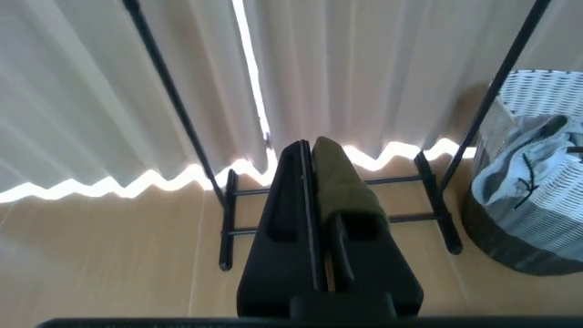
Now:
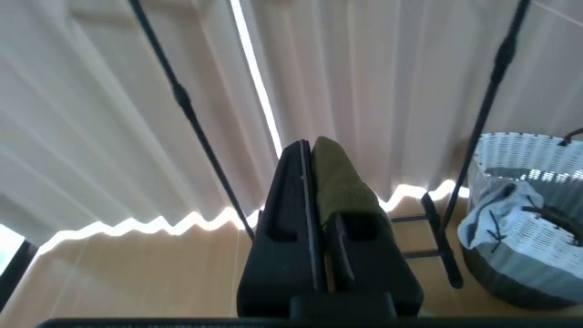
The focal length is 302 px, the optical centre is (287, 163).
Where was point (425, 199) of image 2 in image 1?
[420, 159]
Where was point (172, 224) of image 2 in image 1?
[123, 185]
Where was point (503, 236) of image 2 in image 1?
[535, 186]
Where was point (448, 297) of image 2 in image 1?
[446, 263]
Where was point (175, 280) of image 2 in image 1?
[126, 249]
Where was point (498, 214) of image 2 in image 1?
[534, 158]
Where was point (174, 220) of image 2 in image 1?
[126, 180]
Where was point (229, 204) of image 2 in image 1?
[194, 161]
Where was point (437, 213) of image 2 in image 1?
[433, 174]
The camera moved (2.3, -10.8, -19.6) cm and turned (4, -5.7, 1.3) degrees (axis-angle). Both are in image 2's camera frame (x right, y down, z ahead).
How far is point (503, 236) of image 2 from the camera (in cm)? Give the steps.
In image 1: (535, 186)
Lens distortion: small
Corrected for the turn = (535, 186) rotated by (-4, 5.7, -1.3) degrees = (593, 204)
Parallax in x = 593 - 503 = 90 px
Pixels from centre = 593 - 287 = 306 px
Depth = (focal length · move right - pixels from centre · move ahead) / parallax = (302 · 2.3 - 306 · (-19.6)) / 90 = (694.6 - (-5997.6)) / 90 = 6692.2 / 90 = 74.4 cm
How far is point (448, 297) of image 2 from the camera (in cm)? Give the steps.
In image 1: (446, 263)
Lens distortion: small
Corrected for the turn = (446, 263) rotated by (-4, 5.7, -1.3) degrees = (494, 290)
Parallax in x = 494 - 448 = 46 px
Pixels from centre = 494 - 287 = 207 px
Depth = (focal length · move right - pixels from centre · move ahead) / parallax = (302 · 2.3 - 207 · (-19.6)) / 46 = (694.6 - (-4057.2)) / 46 = 4751.8 / 46 = 103.3 cm
